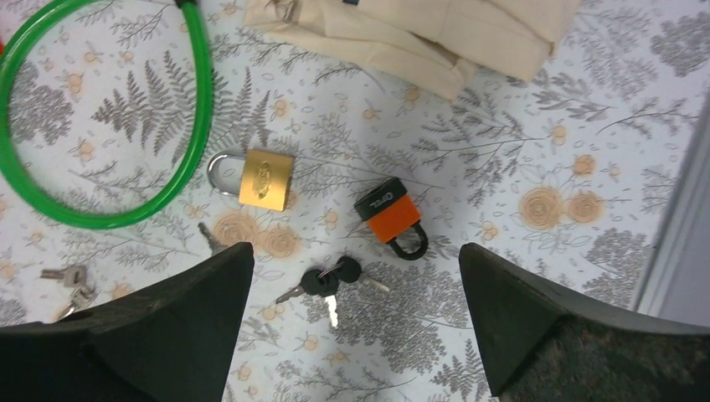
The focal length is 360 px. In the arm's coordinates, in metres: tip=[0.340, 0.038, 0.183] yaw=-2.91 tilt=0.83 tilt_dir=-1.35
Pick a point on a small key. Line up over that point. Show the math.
Small key: at (348, 272)
Spot straight below the gripper: (356, 215)
Error right in the picture ≈ -0.008 m
Error up in the picture ≈ -0.051 m
Picture right, in the arm's axes = (cos(yaw), sin(yaw)) = (cos(-2.91), sin(-2.91)) = (-0.973, -0.230)
Picture up, in the arm's axes = (-sin(yaw), cos(yaw)) = (0.230, -0.973)
Move = error right × picture right + error up × picture up = -0.008 × (-0.973, -0.230) + (-0.051) × (0.230, -0.973) = (-0.004, 0.051) m
Target = tip + move = (0.340, 0.038) + (-0.004, 0.051) = (0.336, 0.089) m
Length of the move = √((-0.004)² + 0.051²) = 0.051 m
Already lined up (within 0.02 m)? 0.051 ≥ 0.02, so no
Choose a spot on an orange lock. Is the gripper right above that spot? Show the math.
Orange lock: at (385, 208)
Spot straight below the gripper: (356, 215)
Error right in the picture ≈ 0.024 m
Error up in the picture ≈ 0.008 m
Picture right, in the arm's axes = (cos(yaw), sin(yaw)) = (cos(-2.91), sin(-2.91)) = (-0.973, -0.230)
Picture up, in the arm's axes = (-sin(yaw), cos(yaw)) = (0.230, -0.973)
Move = error right × picture right + error up × picture up = 0.024 × (-0.973, -0.230) + 0.008 × (0.230, -0.973) = (-0.022, -0.013) m
Target = tip + move = (0.340, 0.038) + (-0.022, -0.013) = (0.318, 0.025) m
Length of the move = √((-0.022)² + (-0.013)²) = 0.026 m
Lined up (within 0.02 m)? 0.026 ≥ 0.02, so no
